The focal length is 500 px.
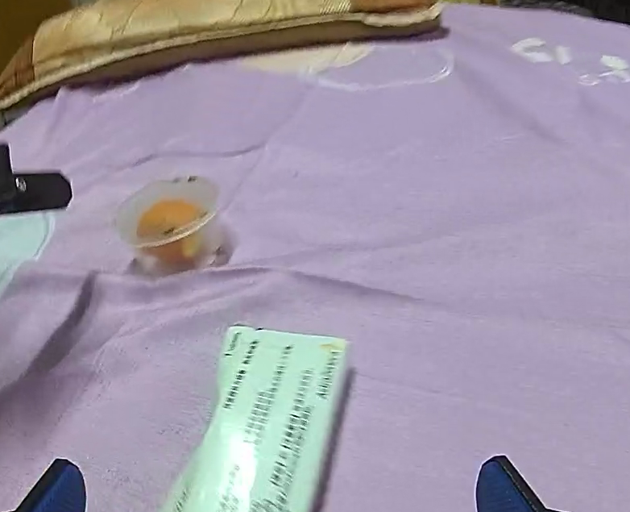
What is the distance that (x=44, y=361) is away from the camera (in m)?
0.204

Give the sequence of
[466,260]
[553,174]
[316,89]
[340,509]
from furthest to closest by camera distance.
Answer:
[316,89] > [553,174] > [466,260] > [340,509]

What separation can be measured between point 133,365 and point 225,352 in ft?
0.171

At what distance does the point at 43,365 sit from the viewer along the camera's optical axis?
0.203 meters

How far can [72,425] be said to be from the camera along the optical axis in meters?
0.174

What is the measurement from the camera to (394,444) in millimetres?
156

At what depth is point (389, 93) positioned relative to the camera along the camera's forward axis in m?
0.399

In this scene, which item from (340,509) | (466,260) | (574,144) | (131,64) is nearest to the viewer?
(340,509)

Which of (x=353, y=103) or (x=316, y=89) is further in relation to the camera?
(x=316, y=89)

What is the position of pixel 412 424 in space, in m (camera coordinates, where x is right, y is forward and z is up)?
(0.034, 0.162, -0.057)

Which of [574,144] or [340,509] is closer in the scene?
[340,509]

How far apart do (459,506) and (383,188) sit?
0.185 meters

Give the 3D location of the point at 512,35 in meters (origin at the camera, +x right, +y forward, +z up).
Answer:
(0.235, 0.519, 0.268)

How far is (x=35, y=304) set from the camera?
24.1 centimetres

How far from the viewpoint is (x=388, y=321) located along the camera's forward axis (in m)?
0.200

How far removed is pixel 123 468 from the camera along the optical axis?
0.518 feet

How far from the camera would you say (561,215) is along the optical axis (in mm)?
241

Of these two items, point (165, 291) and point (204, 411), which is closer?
point (204, 411)

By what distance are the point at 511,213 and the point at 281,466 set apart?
7.17 inches

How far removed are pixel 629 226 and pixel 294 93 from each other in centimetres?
29.5

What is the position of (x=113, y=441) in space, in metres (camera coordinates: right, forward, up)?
(-0.076, 0.167, -0.069)

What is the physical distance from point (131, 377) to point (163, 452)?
4.1 centimetres

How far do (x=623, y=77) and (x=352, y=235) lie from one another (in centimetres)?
38.9
